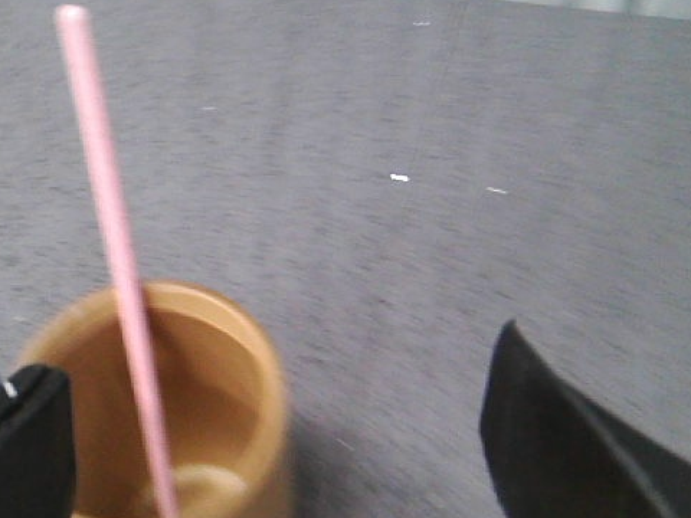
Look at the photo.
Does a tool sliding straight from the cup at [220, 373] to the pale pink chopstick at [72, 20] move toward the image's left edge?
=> yes
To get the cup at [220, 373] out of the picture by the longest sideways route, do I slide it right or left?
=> right
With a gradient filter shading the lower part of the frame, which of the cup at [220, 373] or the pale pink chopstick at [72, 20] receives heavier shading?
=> the cup
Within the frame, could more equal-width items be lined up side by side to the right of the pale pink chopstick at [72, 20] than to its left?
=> yes
